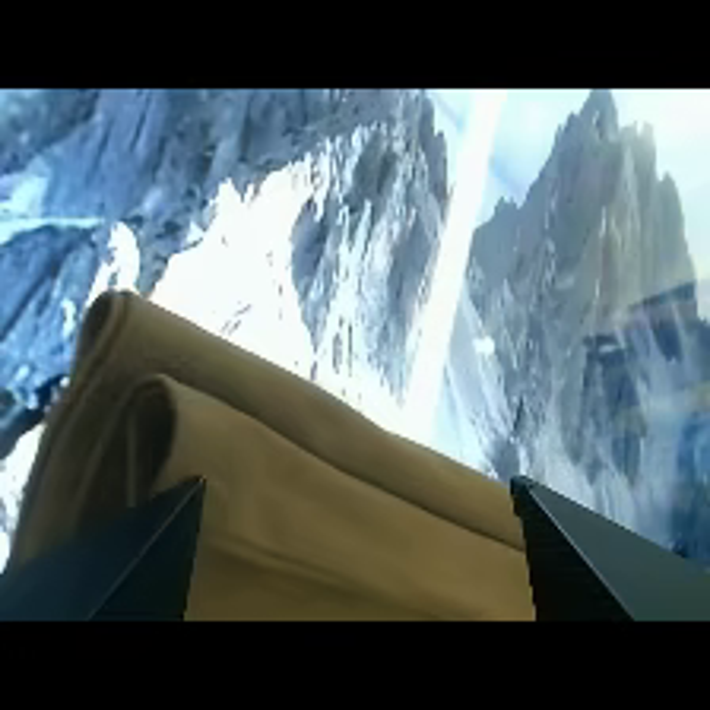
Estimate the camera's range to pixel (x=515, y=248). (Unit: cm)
35.0 cm

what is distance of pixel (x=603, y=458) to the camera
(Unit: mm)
381 mm

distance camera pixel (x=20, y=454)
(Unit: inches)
7.7 in

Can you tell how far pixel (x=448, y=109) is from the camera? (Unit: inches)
12.9 in

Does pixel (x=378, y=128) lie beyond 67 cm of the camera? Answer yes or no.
no

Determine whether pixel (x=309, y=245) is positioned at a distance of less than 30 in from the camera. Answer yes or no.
yes

